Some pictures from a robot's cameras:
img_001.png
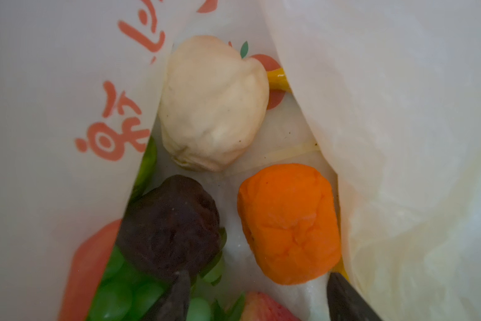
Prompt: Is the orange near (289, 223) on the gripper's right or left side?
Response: Measured against the claw, the orange near (289, 223) lies right.

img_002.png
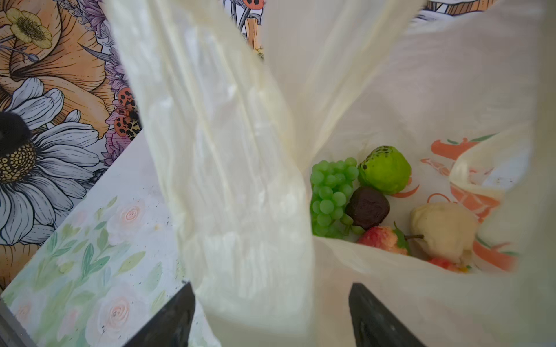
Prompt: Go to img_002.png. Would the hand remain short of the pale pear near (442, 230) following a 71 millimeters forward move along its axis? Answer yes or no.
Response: yes

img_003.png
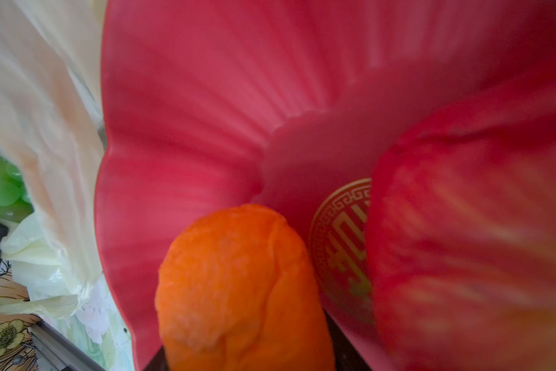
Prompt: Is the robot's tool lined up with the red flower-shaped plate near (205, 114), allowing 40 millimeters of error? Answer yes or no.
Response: no

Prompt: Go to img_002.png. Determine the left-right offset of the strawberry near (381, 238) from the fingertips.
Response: The left/right gap between the gripper fingers and the strawberry near (381, 238) measures 144 millimeters to the right.

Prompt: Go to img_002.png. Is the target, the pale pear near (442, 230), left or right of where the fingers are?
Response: Measured against the claw, the pale pear near (442, 230) lies right.

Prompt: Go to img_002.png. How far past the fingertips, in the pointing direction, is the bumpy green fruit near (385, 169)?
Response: The forward offset of the bumpy green fruit near (385, 169) from the gripper's fingertips along the tool axis is 207 millimeters.

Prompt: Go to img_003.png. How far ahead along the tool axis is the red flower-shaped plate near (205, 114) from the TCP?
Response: Ignoring sideways offset, the red flower-shaped plate near (205, 114) is ahead of the fingertips along the gripper's pointing direction by 43 millimeters.

